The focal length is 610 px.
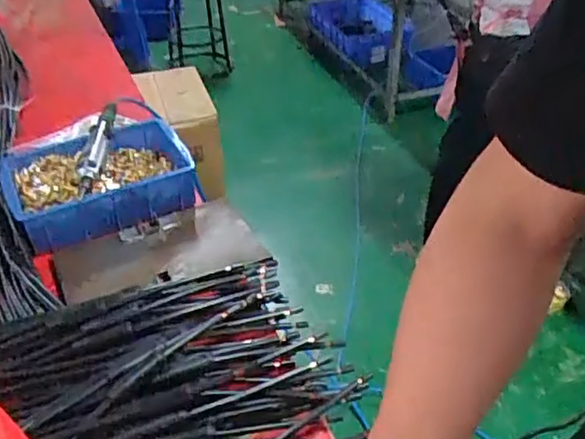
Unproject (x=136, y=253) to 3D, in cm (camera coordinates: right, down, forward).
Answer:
(-24.6, 5.4, 96.6)

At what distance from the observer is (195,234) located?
1.031 meters

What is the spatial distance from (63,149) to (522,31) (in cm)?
119.6

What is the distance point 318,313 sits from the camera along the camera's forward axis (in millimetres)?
2128

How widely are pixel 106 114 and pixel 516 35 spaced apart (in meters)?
1.055

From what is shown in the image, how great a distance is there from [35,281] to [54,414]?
28.5 cm

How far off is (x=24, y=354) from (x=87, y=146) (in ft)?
1.425

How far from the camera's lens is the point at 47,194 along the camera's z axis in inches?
39.59

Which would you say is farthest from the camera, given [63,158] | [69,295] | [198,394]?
[63,158]

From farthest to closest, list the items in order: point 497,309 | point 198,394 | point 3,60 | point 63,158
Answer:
point 3,60 > point 63,158 > point 198,394 > point 497,309

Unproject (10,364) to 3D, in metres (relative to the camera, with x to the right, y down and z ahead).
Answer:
(-0.340, 0.175, 0.743)

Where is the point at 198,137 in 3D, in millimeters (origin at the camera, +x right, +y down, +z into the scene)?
(-364, -318, 2369)

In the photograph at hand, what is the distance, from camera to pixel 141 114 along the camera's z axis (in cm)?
133.6

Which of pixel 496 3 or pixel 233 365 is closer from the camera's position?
pixel 233 365

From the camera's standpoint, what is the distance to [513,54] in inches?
62.68

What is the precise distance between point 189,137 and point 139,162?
119.3cm

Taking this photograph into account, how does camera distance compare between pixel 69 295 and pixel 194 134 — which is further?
pixel 194 134

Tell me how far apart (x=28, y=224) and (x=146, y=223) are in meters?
0.182

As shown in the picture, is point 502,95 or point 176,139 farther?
point 502,95

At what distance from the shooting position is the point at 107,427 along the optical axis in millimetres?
630

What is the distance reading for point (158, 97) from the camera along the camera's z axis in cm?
246.4

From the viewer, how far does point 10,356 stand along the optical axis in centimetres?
75.1

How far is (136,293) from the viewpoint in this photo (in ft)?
2.713
